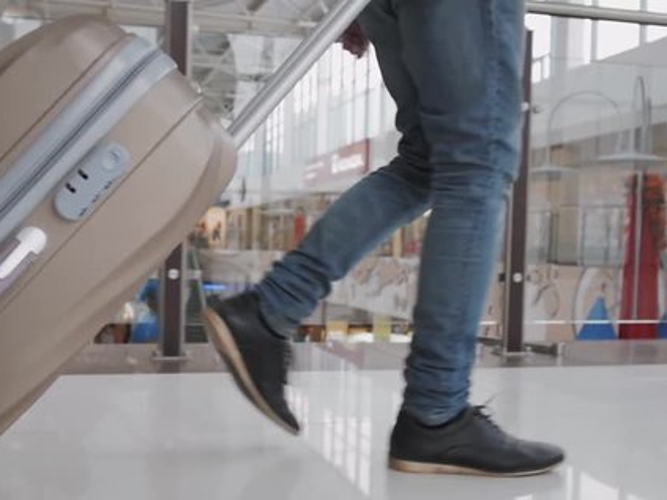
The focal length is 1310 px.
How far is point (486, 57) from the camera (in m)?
1.911
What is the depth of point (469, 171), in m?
1.961
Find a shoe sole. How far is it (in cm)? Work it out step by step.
Location: (459, 469)
Edge pixels: (388, 466), (555, 467)
Apparent span = sqrt((555 - 388)^2 + (467 - 466)^2) = 167 px
Physical span: about 25.5 cm
Depth = focal length * physical span / apparent span = 1310 * 25.5 / 167 = 200.0 cm
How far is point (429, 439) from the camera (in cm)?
198.0
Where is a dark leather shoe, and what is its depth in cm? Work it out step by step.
Location: (467, 448)
Edge pixels: (391, 440), (562, 456)
Apparent span = sqrt((562 - 391)^2 + (456 - 440)^2) = 172 px
Physical span: about 25.9 cm
Depth = focal length * physical span / apparent span = 1310 * 25.9 / 172 = 197.3 cm
